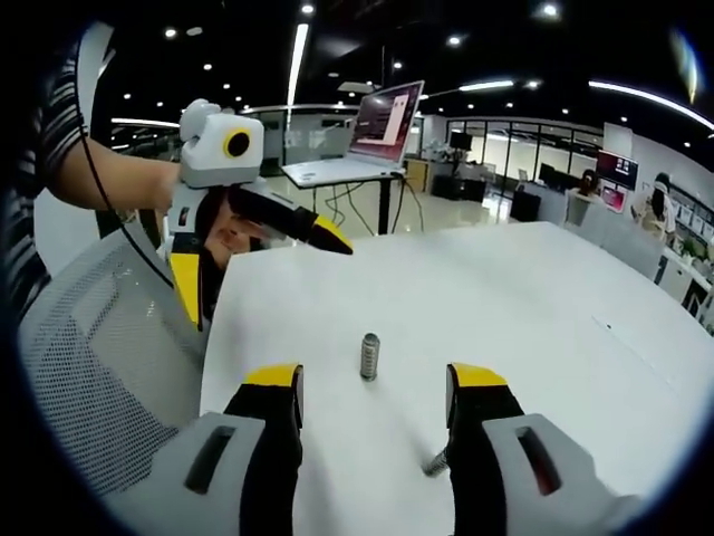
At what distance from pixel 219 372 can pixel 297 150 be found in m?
5.89

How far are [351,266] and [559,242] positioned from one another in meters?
0.73

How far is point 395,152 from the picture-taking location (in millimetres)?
544

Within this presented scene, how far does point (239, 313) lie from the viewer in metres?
0.30

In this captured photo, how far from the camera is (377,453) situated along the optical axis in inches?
5.72

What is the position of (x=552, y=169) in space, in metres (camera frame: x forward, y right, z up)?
(3.341, 3.724, 1.910)

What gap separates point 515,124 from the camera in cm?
397.6

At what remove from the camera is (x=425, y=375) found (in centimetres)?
22.1

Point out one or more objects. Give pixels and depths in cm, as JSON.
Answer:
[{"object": "spring", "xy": [370, 355], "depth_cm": 20.2}]

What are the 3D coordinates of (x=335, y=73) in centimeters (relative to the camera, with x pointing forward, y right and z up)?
(377.0, -66.5, 406.5)

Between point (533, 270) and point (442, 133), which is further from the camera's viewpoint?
point (442, 133)

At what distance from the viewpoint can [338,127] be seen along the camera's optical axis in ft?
16.38

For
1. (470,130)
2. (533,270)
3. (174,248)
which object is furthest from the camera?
(470,130)

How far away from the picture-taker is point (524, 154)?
4.05m

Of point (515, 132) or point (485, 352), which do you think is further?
point (515, 132)

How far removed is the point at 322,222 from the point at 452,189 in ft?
16.44

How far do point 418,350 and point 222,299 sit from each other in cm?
29.8

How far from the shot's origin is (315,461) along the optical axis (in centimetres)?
13.6
